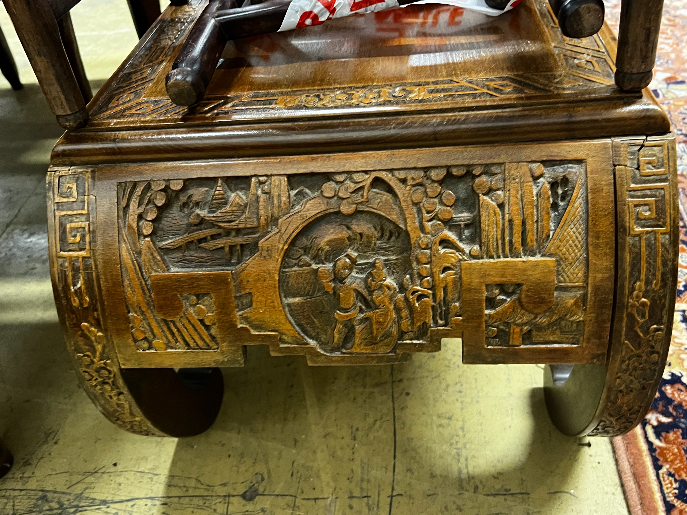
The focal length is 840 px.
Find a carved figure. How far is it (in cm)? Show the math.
Location: (344, 299)
Edge pixels: (342, 255), (346, 349)
Apparent size = √((346 - 342)² + (349 - 255)²) = 94 px
Real size ≈ 8.5 cm
Depth = focal length · real size / apparent size = 840 · 8.5 / 94 = 76.0 cm
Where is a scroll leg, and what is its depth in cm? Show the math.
Location: (635, 302)
Edge pixels: (600, 434), (666, 137)
Apparent size = √((666 - 600)² + (434 - 137)²) = 304 px
Real size ≈ 26.4 cm
Depth = focal length · real size / apparent size = 840 · 26.4 / 304 = 72.9 cm
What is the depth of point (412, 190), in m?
0.738
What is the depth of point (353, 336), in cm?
76.5
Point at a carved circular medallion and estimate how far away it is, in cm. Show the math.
Location: (346, 282)
Edge pixels: (335, 352), (359, 209)
Apparent size = √((359 - 335)² + (352 - 209)²) = 145 px
Real size ≈ 13.0 cm
Depth = focal length · real size / apparent size = 840 · 13.0 / 145 = 75.3 cm
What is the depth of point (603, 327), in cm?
73.4
